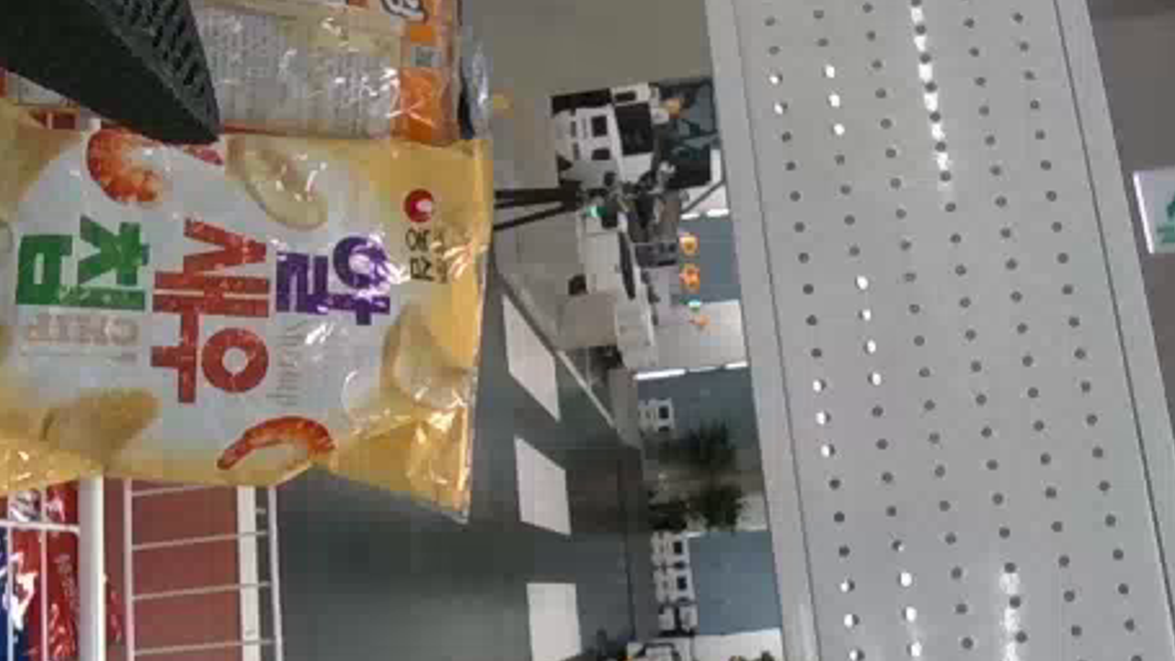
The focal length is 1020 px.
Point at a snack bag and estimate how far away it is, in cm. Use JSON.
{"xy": [241, 311], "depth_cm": 45.2}
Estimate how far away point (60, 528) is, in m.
0.498
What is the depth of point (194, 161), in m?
0.454
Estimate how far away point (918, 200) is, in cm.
49.9
